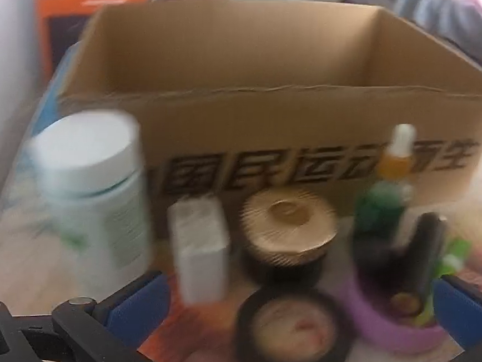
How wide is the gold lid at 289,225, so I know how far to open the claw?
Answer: 53 mm
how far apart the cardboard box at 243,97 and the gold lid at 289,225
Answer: 73 mm
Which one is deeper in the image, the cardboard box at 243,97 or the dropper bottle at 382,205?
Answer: the dropper bottle
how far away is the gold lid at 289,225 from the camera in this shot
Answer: 227 mm
